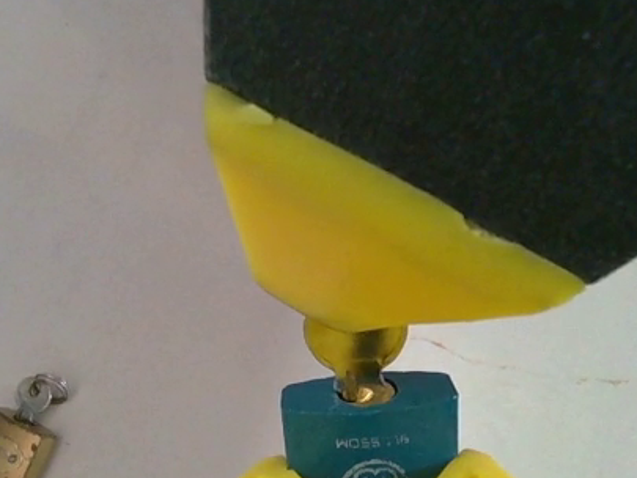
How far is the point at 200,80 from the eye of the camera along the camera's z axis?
11.21 inches

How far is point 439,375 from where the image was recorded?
0.303 feet

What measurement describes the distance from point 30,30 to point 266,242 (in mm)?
320

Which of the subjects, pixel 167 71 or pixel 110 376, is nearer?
pixel 110 376

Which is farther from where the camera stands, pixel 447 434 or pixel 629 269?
pixel 629 269

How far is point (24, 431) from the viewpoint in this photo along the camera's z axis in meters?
0.239

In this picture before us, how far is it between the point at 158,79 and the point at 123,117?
0.077 ft

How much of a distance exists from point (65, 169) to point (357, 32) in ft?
0.901

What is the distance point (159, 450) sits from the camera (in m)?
0.231

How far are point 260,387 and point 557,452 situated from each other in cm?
10.5

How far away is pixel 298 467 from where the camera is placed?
0.285 ft

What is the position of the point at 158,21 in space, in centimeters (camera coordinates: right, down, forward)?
(-7.6, -10.4, 30.5)

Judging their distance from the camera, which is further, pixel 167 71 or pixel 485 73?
pixel 167 71

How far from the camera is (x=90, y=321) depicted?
10.26 inches

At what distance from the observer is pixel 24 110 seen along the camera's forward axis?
31.4 cm

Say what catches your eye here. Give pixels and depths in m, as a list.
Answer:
- small brass padlock (11,455): 0.236 m
- teal padlock (368,434): 0.083 m
- brass key (353,351): 0.086 m

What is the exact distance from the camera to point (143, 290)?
25.7 centimetres

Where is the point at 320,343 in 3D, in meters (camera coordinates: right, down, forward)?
(0.000, 0.015, 0.088)
